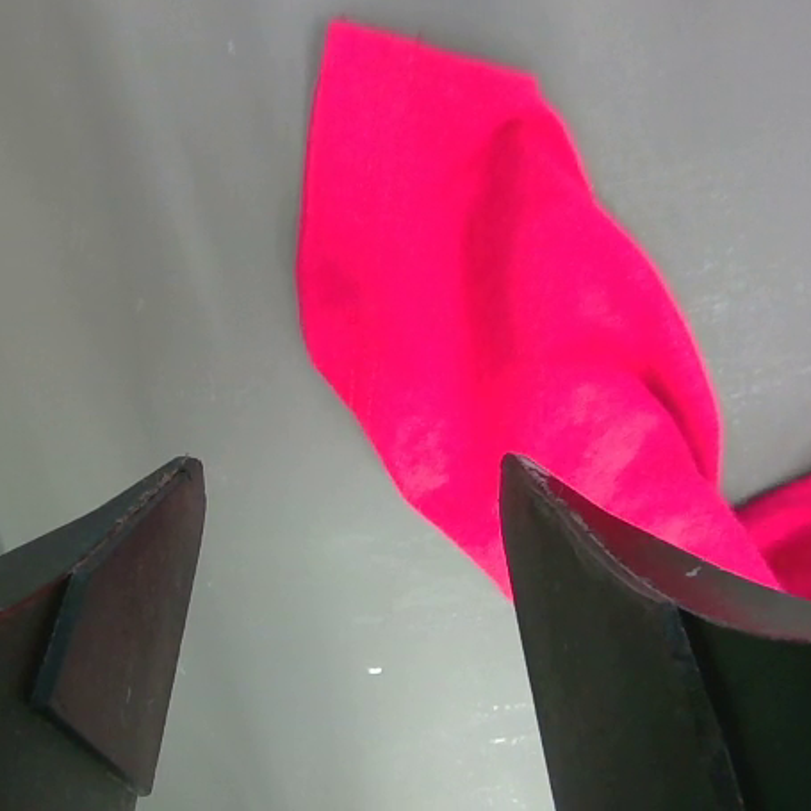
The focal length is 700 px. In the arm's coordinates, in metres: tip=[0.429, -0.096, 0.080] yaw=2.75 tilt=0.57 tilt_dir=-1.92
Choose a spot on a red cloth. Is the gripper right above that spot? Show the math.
Red cloth: pixel (487, 319)
Going straight down, the gripper lands at: (355, 393)
Error right in the image ~ 0.036 m
Error up in the image ~ 0.023 m
Image right, in the arm's axes = (cos(yaw), sin(yaw)) = (cos(2.75), sin(2.75)) = (-0.924, 0.382)
Image up, in the arm's axes = (-sin(yaw), cos(yaw)) = (-0.382, -0.924)
Move = error right * image right + error up * image up = 0.036 * (-0.924, 0.382) + 0.023 * (-0.382, -0.924) = (-0.042, -0.008) m
Target = tip + move = (0.429, -0.096) + (-0.042, -0.008) = (0.387, -0.104) m
Length of the move = sqrt((-0.042)**2 + (-0.008)**2) = 0.043 m
Lined up (within 0.02 m)? 0.043 >= 0.02, so no
